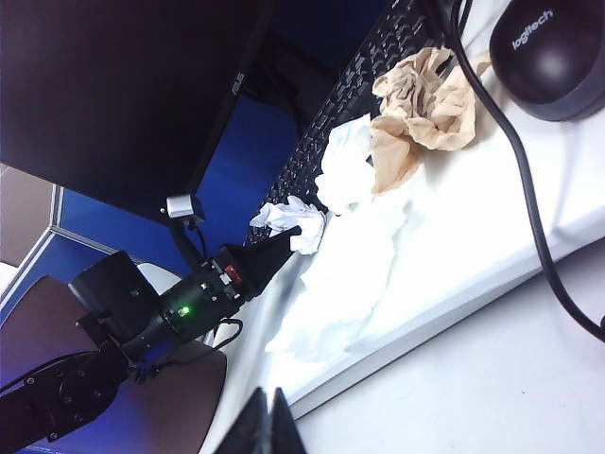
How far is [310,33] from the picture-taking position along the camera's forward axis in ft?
1.801

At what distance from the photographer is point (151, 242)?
977 mm

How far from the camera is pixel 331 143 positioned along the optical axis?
1.280 ft

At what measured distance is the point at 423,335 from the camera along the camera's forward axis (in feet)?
0.912

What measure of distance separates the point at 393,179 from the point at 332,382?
17.3 cm

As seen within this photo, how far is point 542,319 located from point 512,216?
6.8cm

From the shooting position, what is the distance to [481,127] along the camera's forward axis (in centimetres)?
25.4

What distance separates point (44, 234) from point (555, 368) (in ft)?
3.437

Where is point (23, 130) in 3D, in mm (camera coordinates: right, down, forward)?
(-382, -128, 579)

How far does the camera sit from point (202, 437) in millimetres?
514

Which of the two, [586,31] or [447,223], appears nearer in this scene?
[586,31]

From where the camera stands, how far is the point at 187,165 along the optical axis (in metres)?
0.595

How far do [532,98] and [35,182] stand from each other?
237.2 centimetres

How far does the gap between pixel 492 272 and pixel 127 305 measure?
13.14 inches

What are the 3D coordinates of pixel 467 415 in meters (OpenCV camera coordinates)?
(0.092, 0.109, 0.248)

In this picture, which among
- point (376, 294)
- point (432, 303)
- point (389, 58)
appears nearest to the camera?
point (432, 303)

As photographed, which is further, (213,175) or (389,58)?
(213,175)

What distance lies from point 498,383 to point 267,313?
0.311m

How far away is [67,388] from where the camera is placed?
1.206 ft

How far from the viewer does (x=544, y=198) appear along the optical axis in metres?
0.186

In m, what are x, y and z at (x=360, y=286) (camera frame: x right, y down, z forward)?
(0.035, 0.040, 0.287)

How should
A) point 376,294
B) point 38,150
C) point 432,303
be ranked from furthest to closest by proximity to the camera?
1. point 38,150
2. point 376,294
3. point 432,303

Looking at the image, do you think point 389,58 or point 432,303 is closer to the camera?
point 432,303
